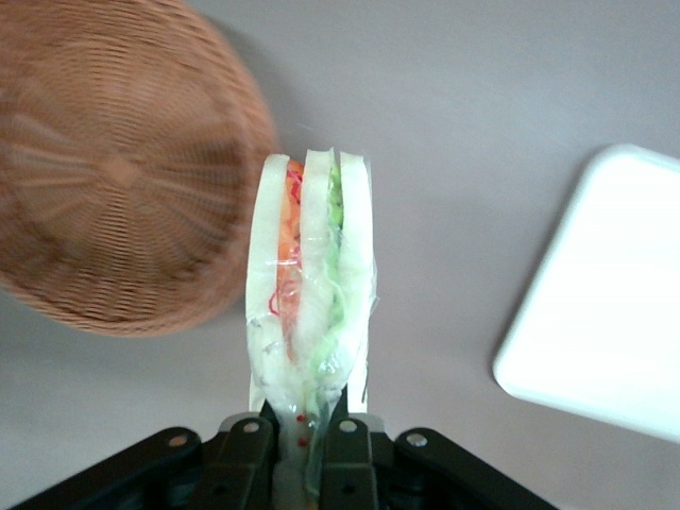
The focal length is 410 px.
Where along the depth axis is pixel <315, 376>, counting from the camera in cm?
about 12.5 centimetres

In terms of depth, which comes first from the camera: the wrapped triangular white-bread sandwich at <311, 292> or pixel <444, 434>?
the wrapped triangular white-bread sandwich at <311, 292>

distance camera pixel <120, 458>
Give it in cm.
about 10.1 centimetres

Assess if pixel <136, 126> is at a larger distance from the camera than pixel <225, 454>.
yes

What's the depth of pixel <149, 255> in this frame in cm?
about 39.1 centimetres

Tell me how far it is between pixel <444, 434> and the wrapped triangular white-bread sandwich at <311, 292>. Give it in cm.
about 40.7 centimetres

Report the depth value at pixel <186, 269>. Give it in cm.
about 39.2 centimetres

